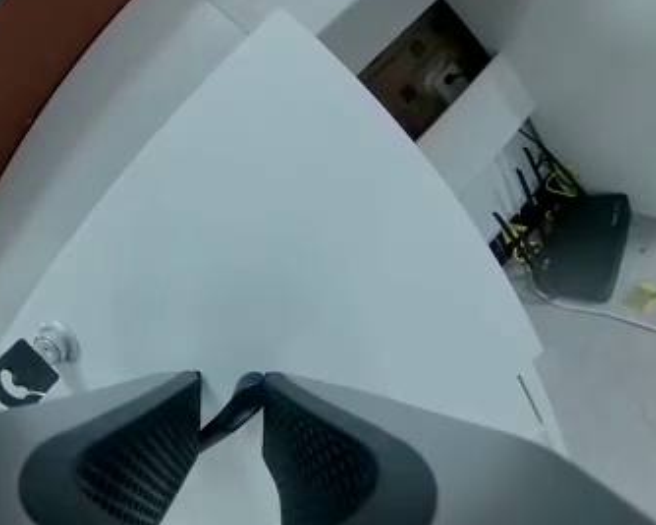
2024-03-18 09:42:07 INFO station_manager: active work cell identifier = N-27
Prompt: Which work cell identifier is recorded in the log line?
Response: N-27

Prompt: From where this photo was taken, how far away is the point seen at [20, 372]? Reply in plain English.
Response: Depth: 8.4 cm.

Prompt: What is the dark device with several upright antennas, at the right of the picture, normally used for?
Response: Providing a wireless network connection.

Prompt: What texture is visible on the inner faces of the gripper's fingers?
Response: The inner faces have a dark, grid-like textured surface.

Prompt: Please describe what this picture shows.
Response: A two-fingered gripper is positioned in front of a large, plain white panel, with a dark device with antennas and cables to the right and a silver knob-like object to the left.

